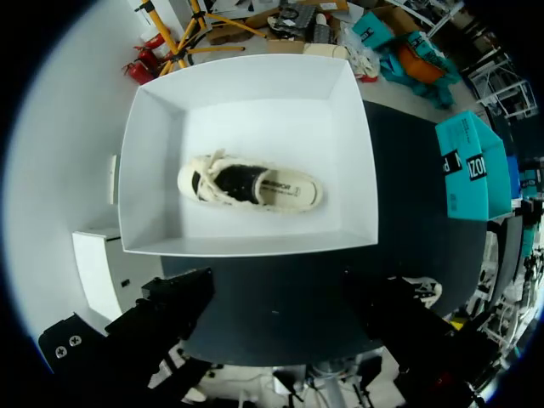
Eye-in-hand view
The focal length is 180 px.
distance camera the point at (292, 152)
Roughly 34.2 cm.
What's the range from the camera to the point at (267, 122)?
Around 34.0 cm.
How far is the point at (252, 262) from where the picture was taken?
Depth: 34.5 cm.
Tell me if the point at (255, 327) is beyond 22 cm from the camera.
yes
